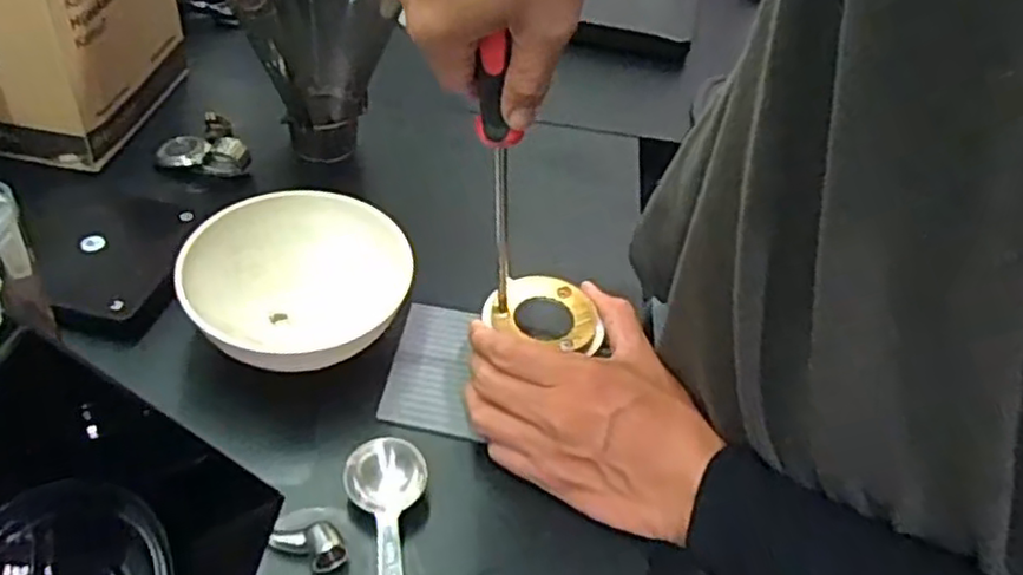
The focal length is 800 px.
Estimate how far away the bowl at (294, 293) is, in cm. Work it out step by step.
Opposite edges: (173, 281), (413, 281)
Real size ≈ 15.6 cm
Size in the image = 413 − 173 = 240 px
Distance from the camera = focal length × real size / size in the image = 800 × 15.6 / 240 = 52.0 cm
